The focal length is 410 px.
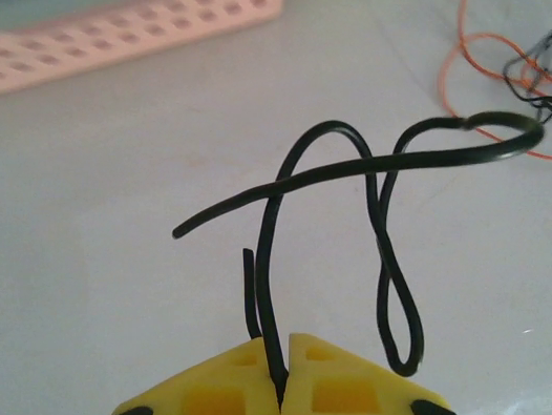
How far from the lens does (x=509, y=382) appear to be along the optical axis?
0.717ft

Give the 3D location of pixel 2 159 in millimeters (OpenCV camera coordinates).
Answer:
(-155, -27, 232)

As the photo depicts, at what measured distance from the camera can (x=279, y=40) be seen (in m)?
0.247

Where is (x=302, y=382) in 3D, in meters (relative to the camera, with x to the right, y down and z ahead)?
(0.005, 0.030, 0.071)

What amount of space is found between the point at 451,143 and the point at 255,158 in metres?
0.114

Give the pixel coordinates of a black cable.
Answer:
[359, 164]

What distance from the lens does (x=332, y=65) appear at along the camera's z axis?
24.5 cm

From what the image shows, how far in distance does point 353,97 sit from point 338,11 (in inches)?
2.22

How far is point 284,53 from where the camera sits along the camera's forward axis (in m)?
0.246

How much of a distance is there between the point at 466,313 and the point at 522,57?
6.23 inches

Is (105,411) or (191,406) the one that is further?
(105,411)

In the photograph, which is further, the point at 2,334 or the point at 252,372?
the point at 2,334

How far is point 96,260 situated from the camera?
224mm

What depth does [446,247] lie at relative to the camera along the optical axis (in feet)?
0.752

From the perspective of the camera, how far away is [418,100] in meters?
0.243

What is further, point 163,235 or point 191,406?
point 163,235

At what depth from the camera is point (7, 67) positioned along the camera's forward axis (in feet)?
0.690

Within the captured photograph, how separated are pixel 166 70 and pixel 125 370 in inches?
6.63
